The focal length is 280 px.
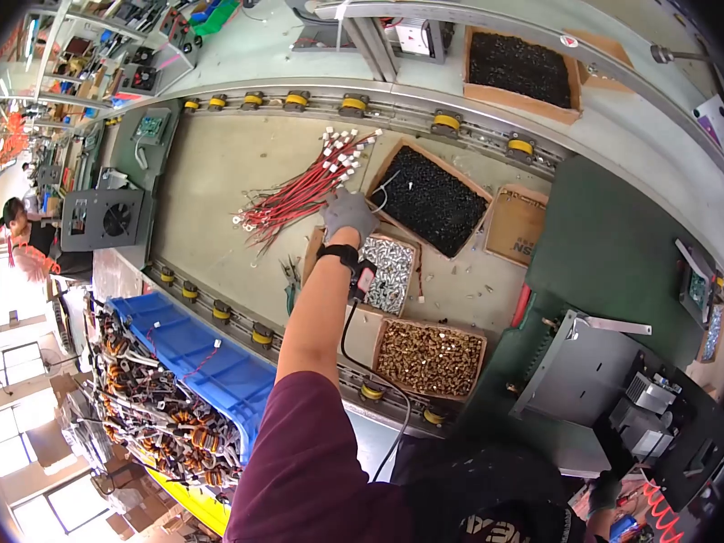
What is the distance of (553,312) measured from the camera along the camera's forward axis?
0.389 metres

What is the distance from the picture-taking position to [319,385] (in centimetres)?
26.0

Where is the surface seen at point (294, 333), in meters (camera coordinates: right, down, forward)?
(-0.081, 0.074, 0.320)

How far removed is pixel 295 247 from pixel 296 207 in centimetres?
9.2

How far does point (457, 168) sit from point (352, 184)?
220 millimetres

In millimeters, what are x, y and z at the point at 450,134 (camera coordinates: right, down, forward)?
(164, -254, 452)

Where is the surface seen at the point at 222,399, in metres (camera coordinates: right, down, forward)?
(-0.257, 0.235, 0.427)

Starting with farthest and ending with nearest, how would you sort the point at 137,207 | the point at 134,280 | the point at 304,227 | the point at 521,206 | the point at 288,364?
the point at 134,280 > the point at 137,207 > the point at 304,227 > the point at 521,206 > the point at 288,364

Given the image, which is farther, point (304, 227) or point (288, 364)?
point (304, 227)

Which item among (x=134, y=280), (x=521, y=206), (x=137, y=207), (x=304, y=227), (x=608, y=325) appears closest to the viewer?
(x=608, y=325)

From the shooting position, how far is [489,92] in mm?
357

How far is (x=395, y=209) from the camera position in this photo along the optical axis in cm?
53.0

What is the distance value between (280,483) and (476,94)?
554mm

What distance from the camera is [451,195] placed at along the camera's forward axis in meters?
0.494

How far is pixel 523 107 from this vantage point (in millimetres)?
354

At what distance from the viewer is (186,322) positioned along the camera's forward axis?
0.655 m

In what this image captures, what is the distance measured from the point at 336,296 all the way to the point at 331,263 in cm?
4.9

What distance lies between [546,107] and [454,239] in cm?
31.1

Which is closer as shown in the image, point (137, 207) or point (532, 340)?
point (532, 340)

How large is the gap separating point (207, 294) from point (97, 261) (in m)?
0.955

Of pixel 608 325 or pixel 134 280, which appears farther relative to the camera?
pixel 134 280

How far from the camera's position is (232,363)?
55.0 centimetres

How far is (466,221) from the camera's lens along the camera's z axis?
49.3cm
